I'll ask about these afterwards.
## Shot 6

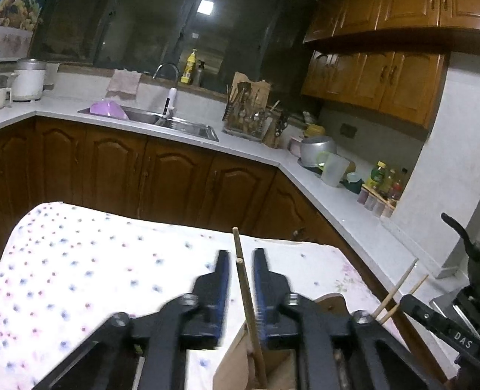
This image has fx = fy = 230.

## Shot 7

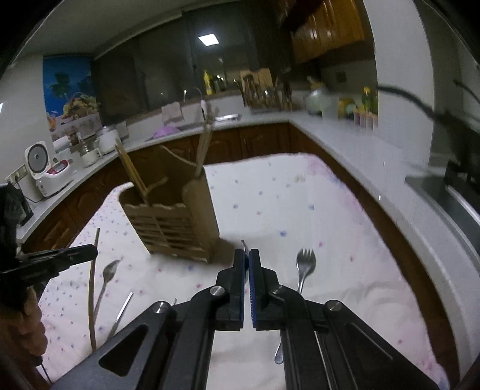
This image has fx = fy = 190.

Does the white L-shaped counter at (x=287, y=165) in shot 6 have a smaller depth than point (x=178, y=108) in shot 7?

Yes.

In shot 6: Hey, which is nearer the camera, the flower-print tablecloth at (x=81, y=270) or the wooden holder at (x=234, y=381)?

The wooden holder.

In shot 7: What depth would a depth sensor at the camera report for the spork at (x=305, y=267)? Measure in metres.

About 0.26 metres.

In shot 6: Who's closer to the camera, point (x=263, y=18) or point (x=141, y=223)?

Point (x=141, y=223).

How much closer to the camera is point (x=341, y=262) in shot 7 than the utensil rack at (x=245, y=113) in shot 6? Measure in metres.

1.21 metres.

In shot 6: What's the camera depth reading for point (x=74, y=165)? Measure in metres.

About 1.00 metres.

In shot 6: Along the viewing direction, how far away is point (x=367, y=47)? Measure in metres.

About 0.99 metres.

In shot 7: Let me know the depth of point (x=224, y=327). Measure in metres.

About 0.07 metres.

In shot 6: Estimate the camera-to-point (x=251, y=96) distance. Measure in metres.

About 1.42 metres.

